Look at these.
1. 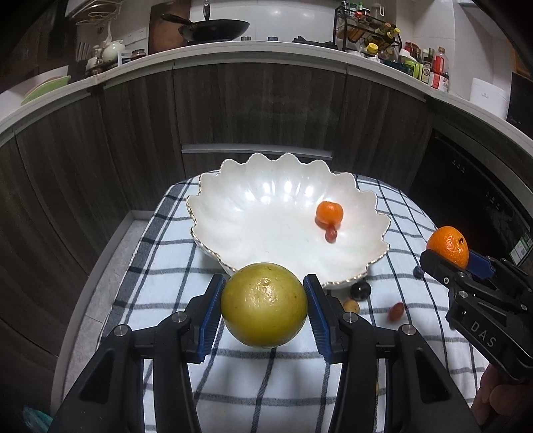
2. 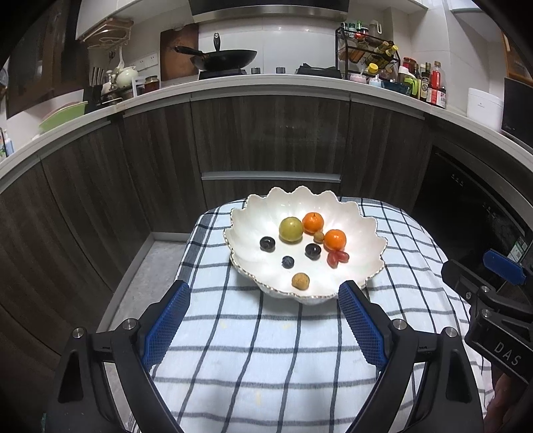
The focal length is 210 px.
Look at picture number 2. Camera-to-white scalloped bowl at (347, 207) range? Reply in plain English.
The depth is 41.5 cm.
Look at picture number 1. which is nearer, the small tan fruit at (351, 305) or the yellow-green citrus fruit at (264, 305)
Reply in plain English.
The yellow-green citrus fruit is closest.
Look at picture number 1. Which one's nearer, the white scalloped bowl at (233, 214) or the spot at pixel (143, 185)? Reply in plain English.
The white scalloped bowl at (233, 214).
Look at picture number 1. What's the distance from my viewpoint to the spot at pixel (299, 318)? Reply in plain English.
About 9.2 cm from the camera.
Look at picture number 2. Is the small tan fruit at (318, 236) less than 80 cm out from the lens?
yep
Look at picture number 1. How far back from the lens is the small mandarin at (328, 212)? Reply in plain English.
Looks like 30.3 cm.
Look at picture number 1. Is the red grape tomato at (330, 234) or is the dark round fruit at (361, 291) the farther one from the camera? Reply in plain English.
The red grape tomato lies farther out.
